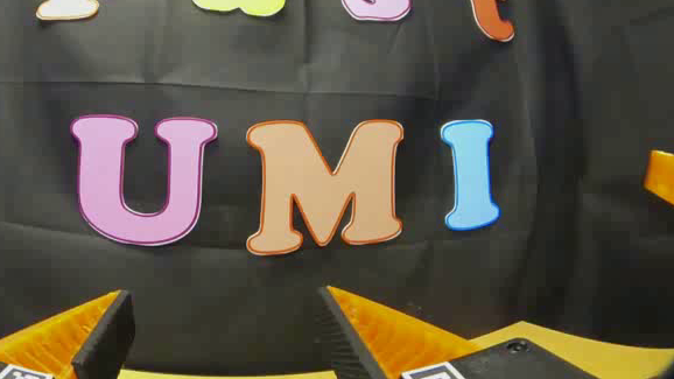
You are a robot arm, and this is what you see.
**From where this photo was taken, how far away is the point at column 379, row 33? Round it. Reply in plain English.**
The z-distance from the camera to the point at column 379, row 33 is 0.79 m.

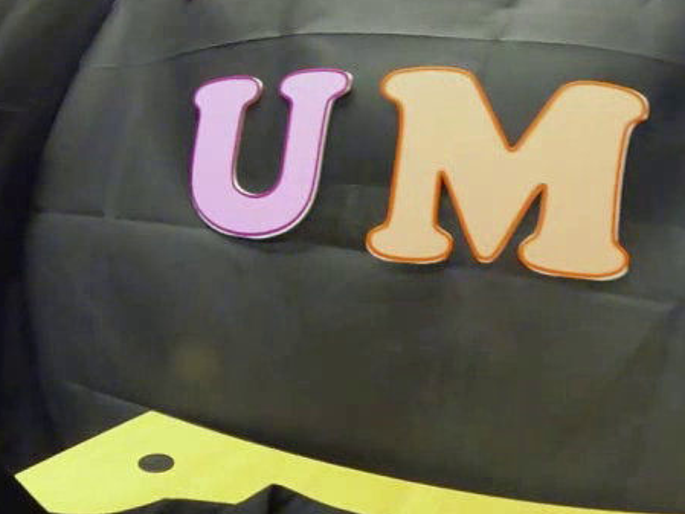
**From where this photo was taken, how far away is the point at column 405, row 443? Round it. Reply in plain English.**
The z-distance from the camera to the point at column 405, row 443 is 0.68 m.

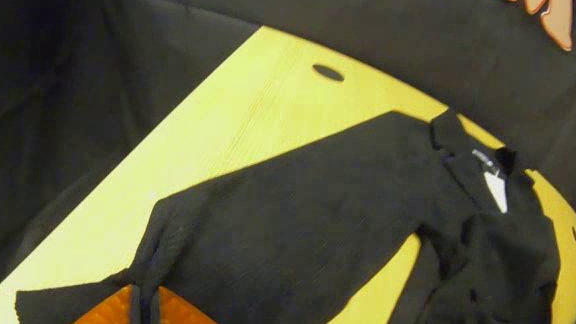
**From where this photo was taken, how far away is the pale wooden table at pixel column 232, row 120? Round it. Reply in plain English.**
The z-distance from the camera to the pale wooden table at pixel column 232, row 120 is 0.28 m.

